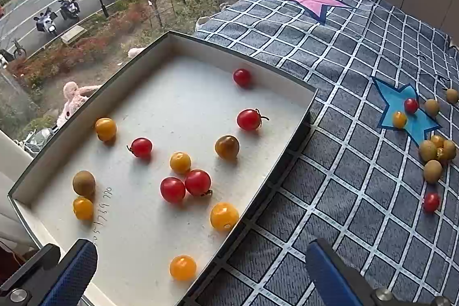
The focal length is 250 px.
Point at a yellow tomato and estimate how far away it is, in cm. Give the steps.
Position in the image: (223, 216)
Edge pixels: (214, 228), (232, 205)
Span in the image = sqrt((232 - 214)**2 + (228 - 205)**2) = 29 px
Real span ~ 2.4 cm
Distance from the camera = focal length * real span / span in the image = 250 * 2.4 / 29 = 20.7 cm
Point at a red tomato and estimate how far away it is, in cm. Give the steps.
Position in the image: (171, 189)
Edge pixels: (160, 190), (185, 190)
Span in the image = 185 - 160 = 25 px
Real span ~ 2.2 cm
Distance from the camera = focal length * real span / span in the image = 250 * 2.2 / 25 = 22.0 cm
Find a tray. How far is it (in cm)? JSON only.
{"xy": [176, 95], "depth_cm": 28.4}
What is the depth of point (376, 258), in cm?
18.2
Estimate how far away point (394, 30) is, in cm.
33.0
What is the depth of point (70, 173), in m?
0.25
